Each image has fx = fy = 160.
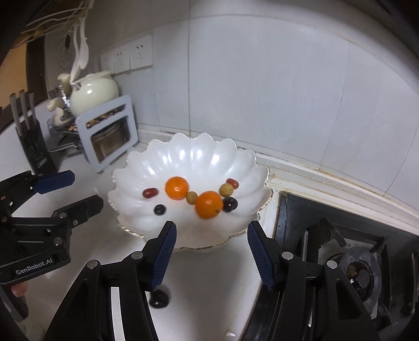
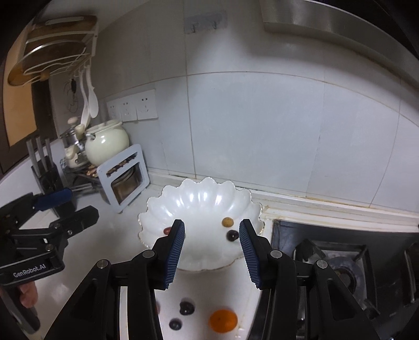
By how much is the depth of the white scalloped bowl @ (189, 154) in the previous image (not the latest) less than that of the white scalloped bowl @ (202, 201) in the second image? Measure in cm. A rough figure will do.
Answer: 8 cm.
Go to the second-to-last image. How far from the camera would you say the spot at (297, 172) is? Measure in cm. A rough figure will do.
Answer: 34 cm.
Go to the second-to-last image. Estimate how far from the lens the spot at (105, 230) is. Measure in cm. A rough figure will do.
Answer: 24 cm.
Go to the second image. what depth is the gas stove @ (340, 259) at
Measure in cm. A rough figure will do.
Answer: 22 cm.
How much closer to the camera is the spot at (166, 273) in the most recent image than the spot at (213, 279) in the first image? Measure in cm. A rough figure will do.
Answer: 13 cm.
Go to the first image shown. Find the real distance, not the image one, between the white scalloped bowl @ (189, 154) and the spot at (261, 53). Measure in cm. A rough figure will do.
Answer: 28 cm.
